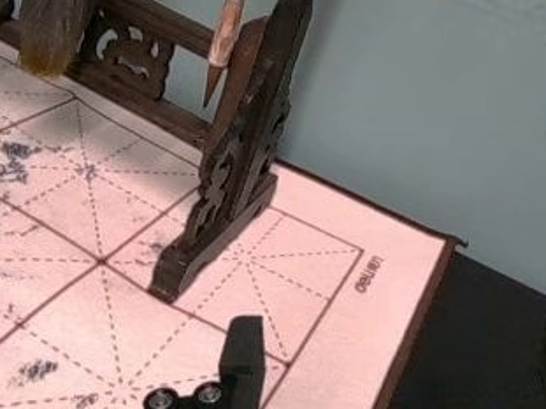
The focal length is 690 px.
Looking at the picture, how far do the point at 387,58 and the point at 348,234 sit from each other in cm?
10.5

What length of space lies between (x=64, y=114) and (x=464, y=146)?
235 mm

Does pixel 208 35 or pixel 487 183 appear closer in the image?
pixel 208 35

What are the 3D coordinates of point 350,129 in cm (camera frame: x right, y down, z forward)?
(4.8, -4.7, 42.6)

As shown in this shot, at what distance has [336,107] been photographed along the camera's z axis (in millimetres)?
423

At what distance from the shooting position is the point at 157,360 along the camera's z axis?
0.300m

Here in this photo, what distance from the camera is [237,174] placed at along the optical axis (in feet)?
1.059

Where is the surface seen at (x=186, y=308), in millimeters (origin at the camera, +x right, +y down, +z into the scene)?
(-37, 46, 327)

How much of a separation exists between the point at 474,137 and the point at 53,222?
0.231 metres

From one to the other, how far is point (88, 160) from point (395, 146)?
0.176 m

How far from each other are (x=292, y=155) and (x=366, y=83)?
0.071 m

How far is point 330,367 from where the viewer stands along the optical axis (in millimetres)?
318

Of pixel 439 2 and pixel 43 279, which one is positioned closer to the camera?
pixel 43 279

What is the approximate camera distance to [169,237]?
35.9 centimetres

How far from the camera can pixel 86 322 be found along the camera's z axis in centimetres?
30.6

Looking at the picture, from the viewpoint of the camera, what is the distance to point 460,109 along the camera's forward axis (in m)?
0.393

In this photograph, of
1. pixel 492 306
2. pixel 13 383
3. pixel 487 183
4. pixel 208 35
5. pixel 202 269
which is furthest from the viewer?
pixel 487 183

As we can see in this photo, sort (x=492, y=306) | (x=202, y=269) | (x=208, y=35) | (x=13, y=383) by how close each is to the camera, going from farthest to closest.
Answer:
(x=492, y=306)
(x=202, y=269)
(x=208, y=35)
(x=13, y=383)

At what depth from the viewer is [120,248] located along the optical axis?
13.57 inches

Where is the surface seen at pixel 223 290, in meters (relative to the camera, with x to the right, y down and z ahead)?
(-0.022, 0.040, 0.340)

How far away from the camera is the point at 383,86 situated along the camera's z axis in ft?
1.329

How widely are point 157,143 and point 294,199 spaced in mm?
88
